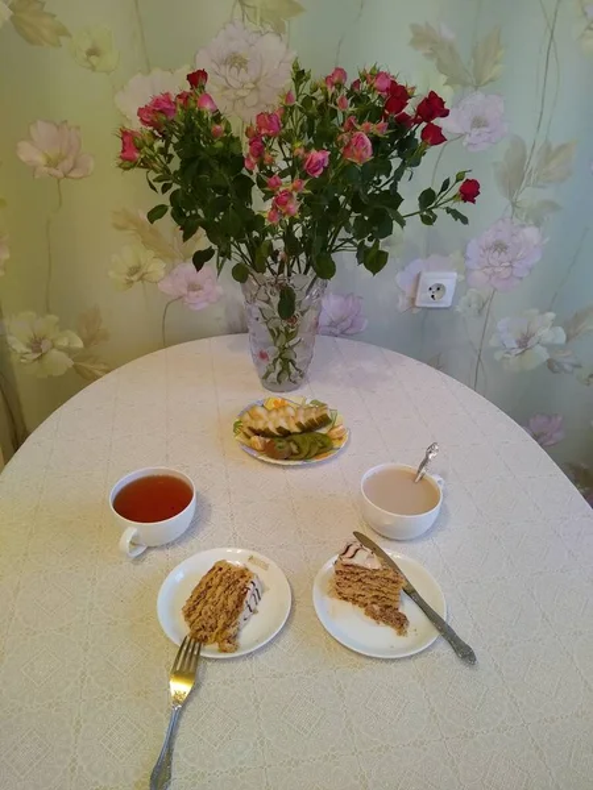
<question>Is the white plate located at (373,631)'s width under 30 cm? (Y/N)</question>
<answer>Y</answer>
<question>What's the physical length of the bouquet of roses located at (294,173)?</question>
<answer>52.2 cm</answer>
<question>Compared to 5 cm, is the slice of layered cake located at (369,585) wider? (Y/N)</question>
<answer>Y</answer>
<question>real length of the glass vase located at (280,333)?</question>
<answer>19.6 cm</answer>
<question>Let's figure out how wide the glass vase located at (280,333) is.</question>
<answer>11.7 cm</answer>
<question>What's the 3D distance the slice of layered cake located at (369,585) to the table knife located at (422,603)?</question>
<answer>7.0 cm</answer>
